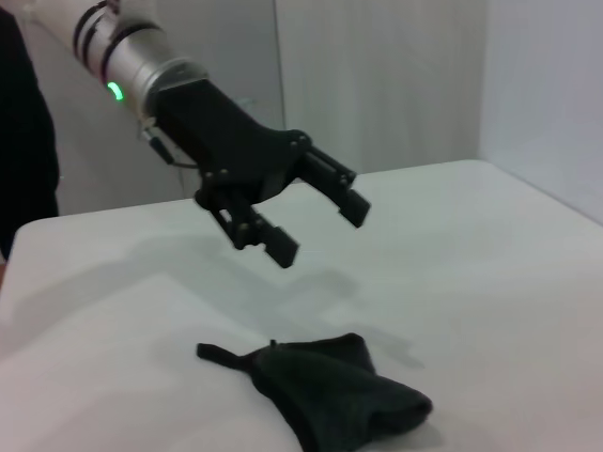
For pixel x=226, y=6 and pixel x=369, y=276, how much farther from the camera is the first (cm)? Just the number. 127.6
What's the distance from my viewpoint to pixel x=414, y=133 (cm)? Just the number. 130.0
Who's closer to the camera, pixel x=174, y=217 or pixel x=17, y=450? pixel x=17, y=450
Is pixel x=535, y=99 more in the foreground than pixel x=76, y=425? no
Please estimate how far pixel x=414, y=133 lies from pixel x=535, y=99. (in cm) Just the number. 57.7
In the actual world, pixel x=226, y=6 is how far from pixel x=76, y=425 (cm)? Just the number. 162.3
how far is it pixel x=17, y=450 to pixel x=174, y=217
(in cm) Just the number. 34.8
